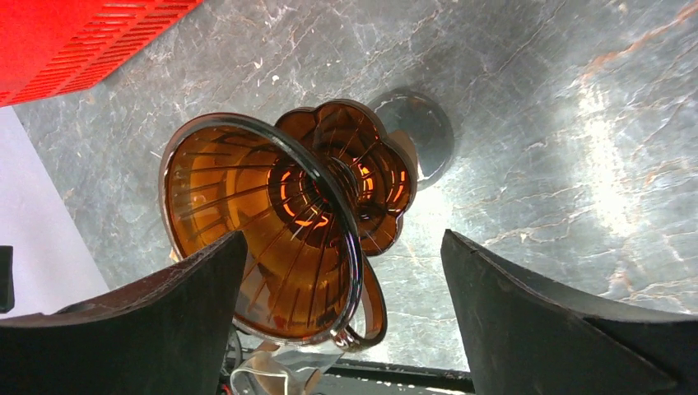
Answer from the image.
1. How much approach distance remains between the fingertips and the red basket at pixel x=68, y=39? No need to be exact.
Approximately 0.23m
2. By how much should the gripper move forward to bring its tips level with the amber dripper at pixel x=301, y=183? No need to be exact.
Approximately 0.05m
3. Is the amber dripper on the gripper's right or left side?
Left
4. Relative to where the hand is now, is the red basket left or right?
Left
